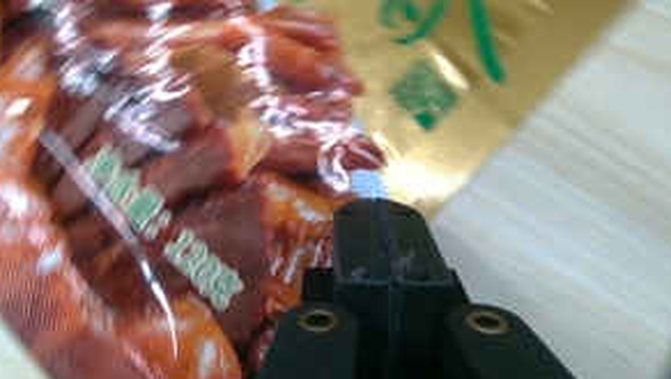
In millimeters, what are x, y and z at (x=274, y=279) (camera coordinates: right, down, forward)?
(-13, 20, 110)

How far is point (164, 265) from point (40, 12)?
0.260 ft

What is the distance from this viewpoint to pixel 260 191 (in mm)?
118

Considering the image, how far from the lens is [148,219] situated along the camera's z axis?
11.5cm

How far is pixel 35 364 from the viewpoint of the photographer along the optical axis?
10.5 centimetres

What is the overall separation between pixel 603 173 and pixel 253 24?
0.309ft

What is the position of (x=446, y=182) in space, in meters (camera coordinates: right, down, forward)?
(0.027, -0.002, 0.120)

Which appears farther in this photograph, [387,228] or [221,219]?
[221,219]

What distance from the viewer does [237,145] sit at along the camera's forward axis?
0.391 ft

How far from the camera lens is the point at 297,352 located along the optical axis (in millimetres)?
62

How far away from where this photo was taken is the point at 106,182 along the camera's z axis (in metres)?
0.118

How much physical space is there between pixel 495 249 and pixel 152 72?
9.5 cm

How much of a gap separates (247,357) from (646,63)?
12.2cm

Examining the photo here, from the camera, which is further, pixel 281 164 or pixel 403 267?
pixel 281 164

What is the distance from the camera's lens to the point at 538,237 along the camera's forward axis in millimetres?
117

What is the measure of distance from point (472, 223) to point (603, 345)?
38 mm

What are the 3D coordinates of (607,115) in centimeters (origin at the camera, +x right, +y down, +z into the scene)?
(6.7, -1.8, 12.5)

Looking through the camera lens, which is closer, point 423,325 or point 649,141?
point 423,325

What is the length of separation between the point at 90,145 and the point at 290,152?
49 millimetres

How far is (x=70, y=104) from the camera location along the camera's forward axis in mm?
124

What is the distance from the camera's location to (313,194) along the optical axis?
119mm
